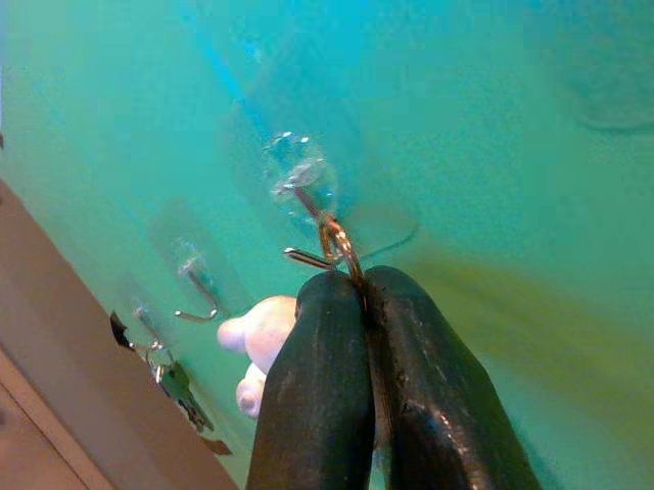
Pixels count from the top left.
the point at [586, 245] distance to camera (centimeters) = 8
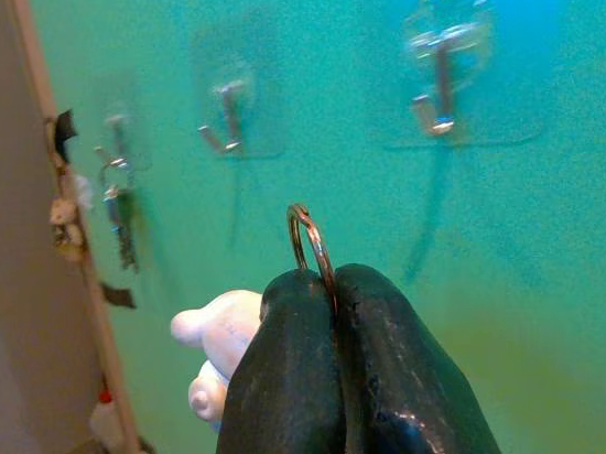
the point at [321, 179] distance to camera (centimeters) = 17
